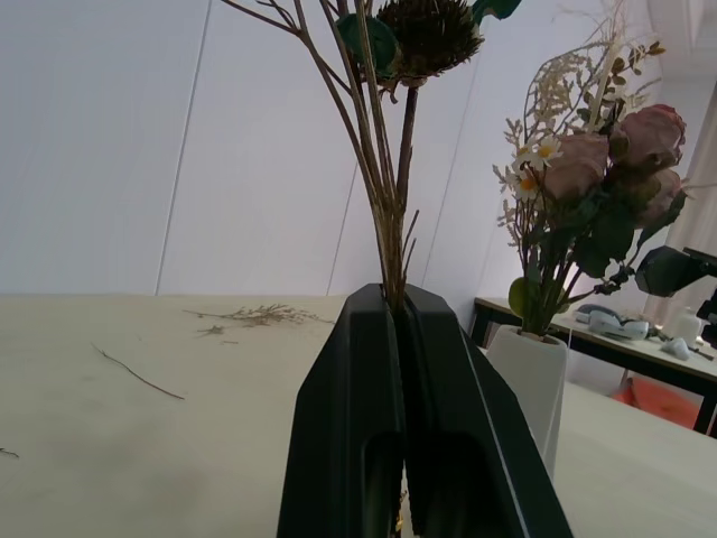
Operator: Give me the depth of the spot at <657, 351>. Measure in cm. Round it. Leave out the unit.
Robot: 114
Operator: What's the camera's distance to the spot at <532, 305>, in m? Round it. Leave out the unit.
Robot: 0.29
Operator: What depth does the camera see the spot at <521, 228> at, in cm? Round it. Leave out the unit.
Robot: 29
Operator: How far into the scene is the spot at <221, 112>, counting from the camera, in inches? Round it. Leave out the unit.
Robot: 25
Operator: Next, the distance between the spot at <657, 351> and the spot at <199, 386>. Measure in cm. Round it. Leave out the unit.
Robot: 120
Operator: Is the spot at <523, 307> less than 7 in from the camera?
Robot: nope
